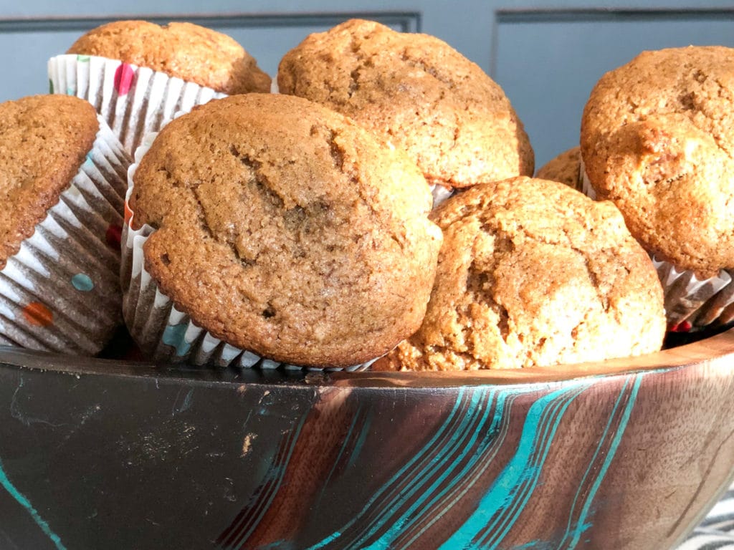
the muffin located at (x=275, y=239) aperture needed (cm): 7.0
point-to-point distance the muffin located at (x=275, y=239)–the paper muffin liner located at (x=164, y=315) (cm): 3.3
